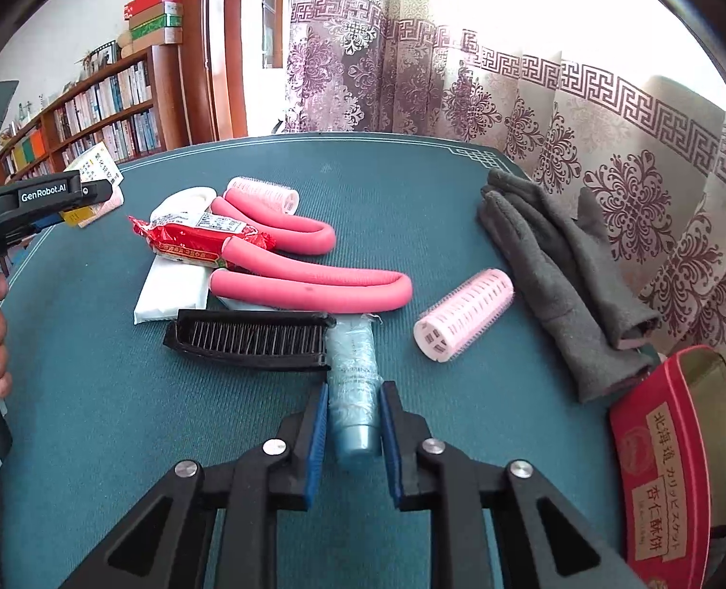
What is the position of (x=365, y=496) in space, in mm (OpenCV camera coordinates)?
(2, 88, 107)

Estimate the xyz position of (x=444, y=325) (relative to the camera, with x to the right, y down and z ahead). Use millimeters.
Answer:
(41, 15, 142)

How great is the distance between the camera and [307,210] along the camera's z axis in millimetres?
256

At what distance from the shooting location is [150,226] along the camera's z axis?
16.8cm

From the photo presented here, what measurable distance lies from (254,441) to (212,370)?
4.9 centimetres

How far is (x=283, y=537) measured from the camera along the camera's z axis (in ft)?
0.296

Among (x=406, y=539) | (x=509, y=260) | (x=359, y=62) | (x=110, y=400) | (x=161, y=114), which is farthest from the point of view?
(x=161, y=114)

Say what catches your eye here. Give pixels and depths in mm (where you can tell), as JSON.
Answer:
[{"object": "gloves", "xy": [564, 281], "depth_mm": 167}, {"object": "tube", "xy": [354, 387], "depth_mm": 115}, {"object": "hair roller", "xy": [463, 315], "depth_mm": 149}, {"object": "snack packet", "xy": [190, 241], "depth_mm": 170}, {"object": "tin", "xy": [664, 473]}, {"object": "comb", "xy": [252, 339], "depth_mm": 131}]

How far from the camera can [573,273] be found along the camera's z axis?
0.177 meters

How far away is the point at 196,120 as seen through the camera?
107.7cm

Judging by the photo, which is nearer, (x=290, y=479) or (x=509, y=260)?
(x=290, y=479)

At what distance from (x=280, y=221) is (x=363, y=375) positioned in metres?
0.147

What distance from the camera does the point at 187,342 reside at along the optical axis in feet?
0.442

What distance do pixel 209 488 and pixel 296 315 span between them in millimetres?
84

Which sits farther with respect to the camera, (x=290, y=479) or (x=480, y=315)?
(x=480, y=315)

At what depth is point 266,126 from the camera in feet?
9.282

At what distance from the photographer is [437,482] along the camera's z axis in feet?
0.207

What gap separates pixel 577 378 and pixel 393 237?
171mm
